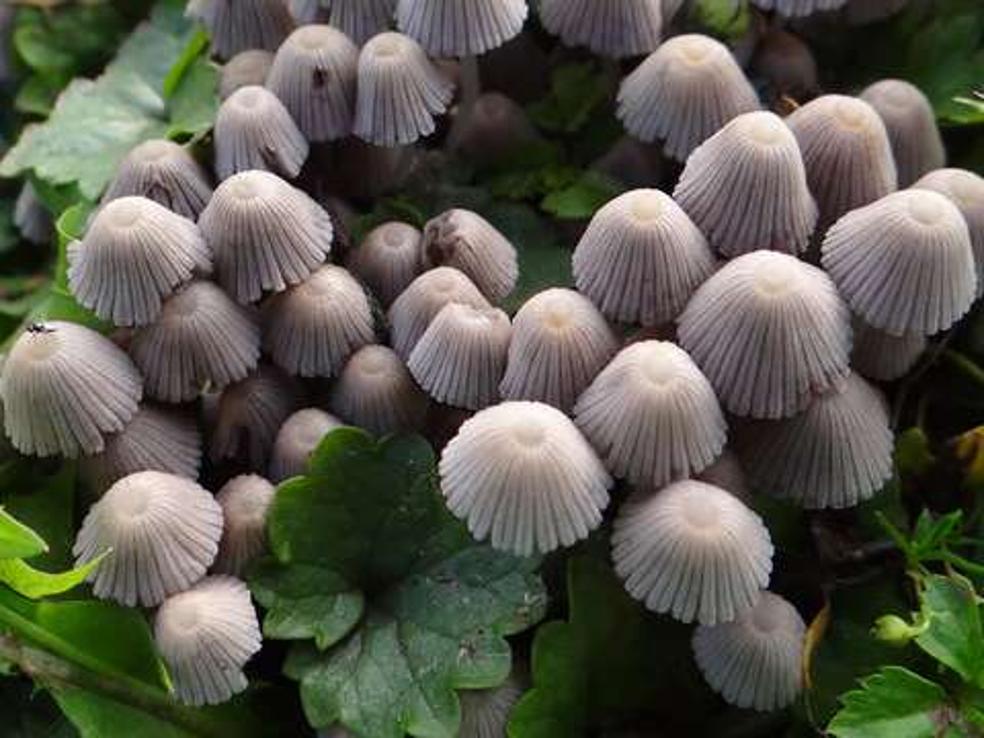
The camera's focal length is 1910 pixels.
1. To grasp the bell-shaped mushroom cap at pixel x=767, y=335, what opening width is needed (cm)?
1.2 cm
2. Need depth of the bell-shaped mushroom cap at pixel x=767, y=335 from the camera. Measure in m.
0.133 m
